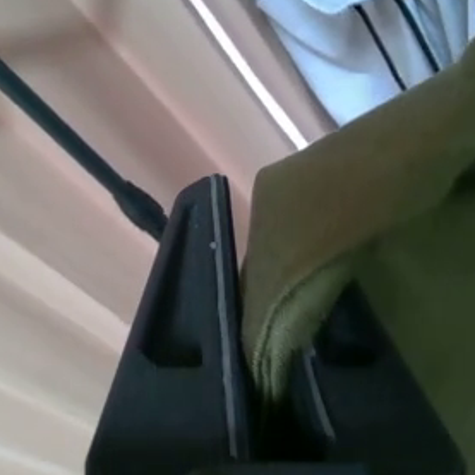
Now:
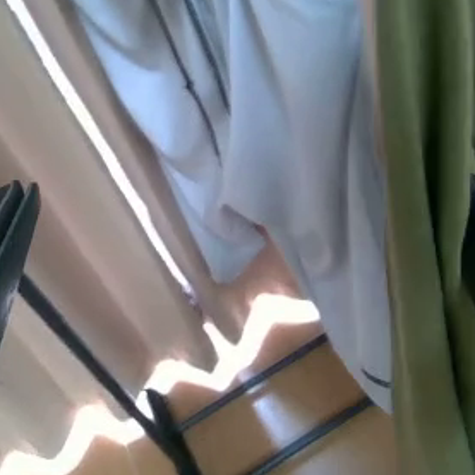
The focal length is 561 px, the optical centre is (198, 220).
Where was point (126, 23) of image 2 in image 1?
[330, 33]
